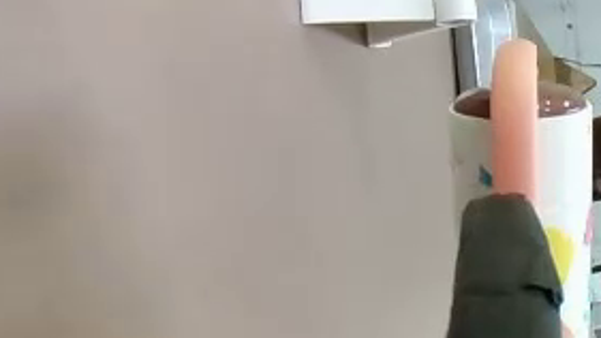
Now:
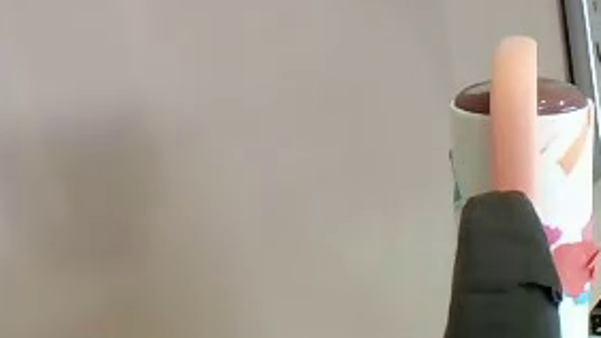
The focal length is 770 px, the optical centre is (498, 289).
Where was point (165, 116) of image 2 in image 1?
[162, 193]
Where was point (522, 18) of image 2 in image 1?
[428, 107]
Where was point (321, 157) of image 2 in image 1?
[277, 237]
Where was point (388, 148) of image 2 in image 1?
[327, 230]
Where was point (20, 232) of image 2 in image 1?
[47, 296]
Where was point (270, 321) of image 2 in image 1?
out of view
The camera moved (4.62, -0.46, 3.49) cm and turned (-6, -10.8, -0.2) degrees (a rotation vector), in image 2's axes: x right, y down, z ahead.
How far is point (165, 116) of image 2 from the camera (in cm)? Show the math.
In image 1: (162, 193)
Lens distortion: too large to triangulate
Depth ≈ 26.6 cm
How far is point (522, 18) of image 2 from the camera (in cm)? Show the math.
In image 1: (428, 107)
Lens distortion: too large to triangulate
Depth ≈ 66.4 cm
